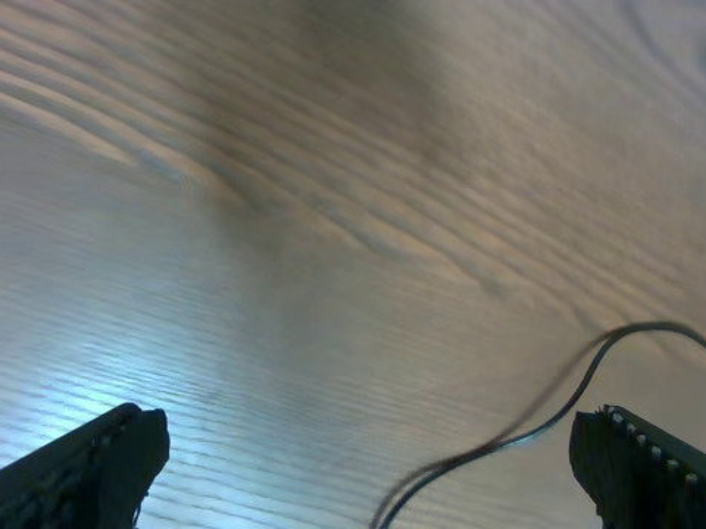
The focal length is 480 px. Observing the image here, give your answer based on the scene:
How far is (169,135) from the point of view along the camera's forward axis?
0.864 feet

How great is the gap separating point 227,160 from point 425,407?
0.197 meters

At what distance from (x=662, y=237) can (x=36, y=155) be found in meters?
0.423

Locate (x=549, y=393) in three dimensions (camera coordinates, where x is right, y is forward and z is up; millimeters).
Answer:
(142, 338, -93)

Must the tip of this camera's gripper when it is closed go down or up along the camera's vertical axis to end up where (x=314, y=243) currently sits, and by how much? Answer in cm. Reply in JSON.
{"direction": "up", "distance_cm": 4.7}

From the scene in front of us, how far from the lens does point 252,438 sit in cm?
28.0

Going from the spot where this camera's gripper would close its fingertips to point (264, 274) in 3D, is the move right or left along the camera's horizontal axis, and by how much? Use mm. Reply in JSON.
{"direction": "left", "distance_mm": 54}

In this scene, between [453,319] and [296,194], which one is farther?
[453,319]

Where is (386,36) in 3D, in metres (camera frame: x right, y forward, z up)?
(0.021, 0.297, 0.143)

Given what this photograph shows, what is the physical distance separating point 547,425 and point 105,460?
1.061ft

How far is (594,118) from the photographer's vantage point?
0.343 metres

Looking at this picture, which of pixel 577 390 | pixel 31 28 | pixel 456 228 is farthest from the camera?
pixel 577 390

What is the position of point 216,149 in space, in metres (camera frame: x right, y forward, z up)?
(-0.076, 0.270, 0.065)

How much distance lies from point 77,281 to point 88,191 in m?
0.047

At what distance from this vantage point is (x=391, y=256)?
0.301 m

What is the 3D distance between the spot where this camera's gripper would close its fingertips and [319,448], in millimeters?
213

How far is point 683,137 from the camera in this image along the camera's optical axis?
0.369 metres

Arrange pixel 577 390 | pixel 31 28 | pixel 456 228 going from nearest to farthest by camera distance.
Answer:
pixel 31 28, pixel 456 228, pixel 577 390

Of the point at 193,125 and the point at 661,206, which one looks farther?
the point at 661,206

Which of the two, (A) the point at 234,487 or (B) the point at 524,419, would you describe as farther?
(B) the point at 524,419

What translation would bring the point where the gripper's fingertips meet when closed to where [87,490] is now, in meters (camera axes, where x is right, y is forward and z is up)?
(-0.047, -0.014, -0.004)

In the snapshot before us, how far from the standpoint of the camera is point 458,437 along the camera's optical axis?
1.043 ft

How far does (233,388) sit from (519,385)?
0.194 metres

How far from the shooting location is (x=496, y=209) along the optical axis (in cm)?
32.2

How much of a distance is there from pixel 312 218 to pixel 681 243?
301 mm

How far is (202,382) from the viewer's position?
27.1 cm

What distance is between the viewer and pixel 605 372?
1.154 ft
